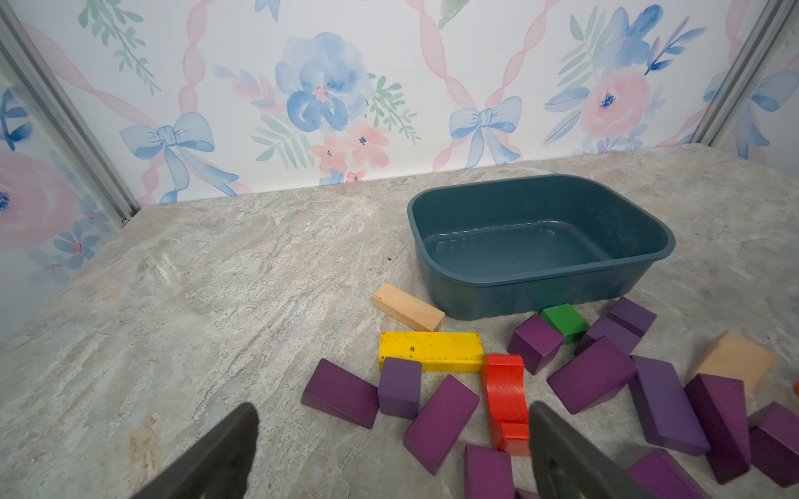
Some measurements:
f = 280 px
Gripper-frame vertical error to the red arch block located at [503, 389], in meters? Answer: It's 0.096 meters down in the gripper's frame.
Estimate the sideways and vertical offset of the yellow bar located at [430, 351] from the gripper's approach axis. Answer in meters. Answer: Move 0.031 meters to the right and 0.092 meters down.
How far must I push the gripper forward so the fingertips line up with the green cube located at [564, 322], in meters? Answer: 0.139 meters forward.
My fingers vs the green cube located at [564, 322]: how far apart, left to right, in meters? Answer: Something like 0.156 meters to the right.
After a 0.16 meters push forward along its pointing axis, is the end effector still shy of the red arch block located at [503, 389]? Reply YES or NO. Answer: NO
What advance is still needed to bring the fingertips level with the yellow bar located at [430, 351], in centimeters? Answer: Looks like 11.7 centimeters.
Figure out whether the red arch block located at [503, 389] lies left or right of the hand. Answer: The answer is right.
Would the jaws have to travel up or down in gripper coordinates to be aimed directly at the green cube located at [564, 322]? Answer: It's down.
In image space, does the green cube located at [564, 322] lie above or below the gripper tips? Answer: The green cube located at [564, 322] appears above the gripper tips in the photo.
